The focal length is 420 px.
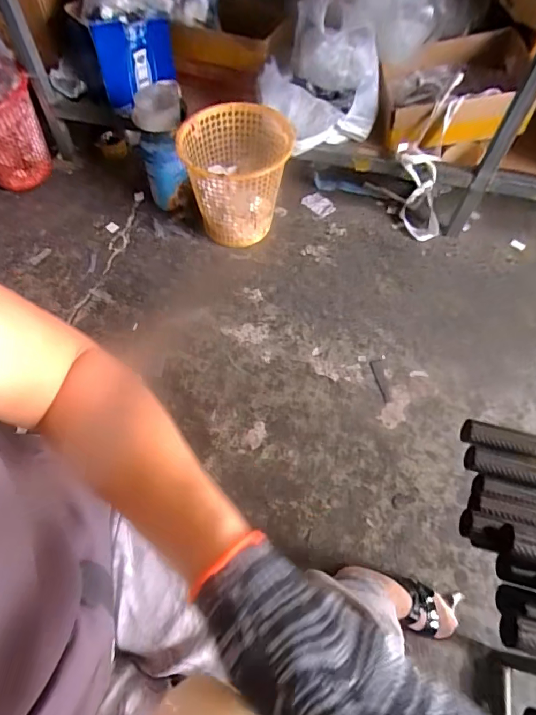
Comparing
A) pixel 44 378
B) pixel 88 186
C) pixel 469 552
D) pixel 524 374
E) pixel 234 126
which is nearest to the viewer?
pixel 44 378

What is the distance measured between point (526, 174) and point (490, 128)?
0.143 m

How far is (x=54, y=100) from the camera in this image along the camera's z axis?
126.3 centimetres

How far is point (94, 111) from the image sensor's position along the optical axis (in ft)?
4.171

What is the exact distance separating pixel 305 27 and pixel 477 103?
45.9 centimetres

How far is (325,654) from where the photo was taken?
0.160 m

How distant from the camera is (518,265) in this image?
1240 millimetres

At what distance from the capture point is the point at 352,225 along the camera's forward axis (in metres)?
1.271

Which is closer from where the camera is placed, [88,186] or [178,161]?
[178,161]

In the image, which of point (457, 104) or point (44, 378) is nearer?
point (44, 378)

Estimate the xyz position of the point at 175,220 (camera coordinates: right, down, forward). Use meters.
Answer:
(-0.290, -0.409, 1.305)

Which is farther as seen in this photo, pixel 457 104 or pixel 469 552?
pixel 457 104

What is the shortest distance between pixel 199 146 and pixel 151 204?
25.1cm

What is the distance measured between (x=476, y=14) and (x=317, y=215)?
2.074ft

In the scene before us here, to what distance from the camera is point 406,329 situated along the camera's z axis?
1103mm

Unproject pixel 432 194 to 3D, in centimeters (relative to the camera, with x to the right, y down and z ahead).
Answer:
(47.4, -46.4, 133.1)

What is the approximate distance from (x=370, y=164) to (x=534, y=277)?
541 millimetres

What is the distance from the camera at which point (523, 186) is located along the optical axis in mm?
1116

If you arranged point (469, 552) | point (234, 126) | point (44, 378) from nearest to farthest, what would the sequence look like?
point (44, 378) < point (469, 552) < point (234, 126)

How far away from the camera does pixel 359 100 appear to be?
3.698 feet

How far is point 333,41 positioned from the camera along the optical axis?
1.117 meters

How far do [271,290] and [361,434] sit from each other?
0.456 m

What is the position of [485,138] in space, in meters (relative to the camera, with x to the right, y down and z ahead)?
(0.528, -0.529, 1.149)
